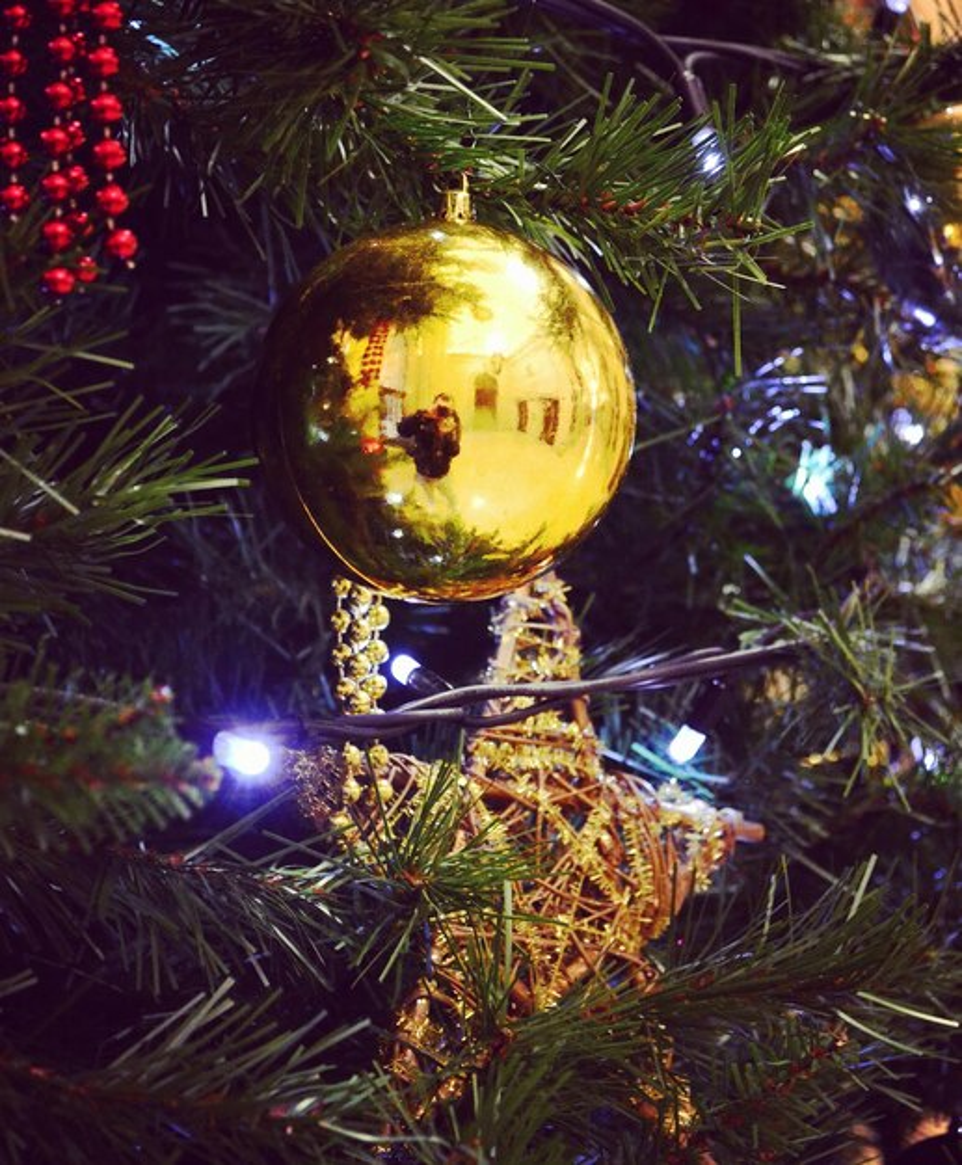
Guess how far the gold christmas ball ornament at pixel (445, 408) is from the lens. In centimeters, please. About 42.0cm.
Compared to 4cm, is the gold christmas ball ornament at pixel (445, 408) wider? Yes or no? Yes.
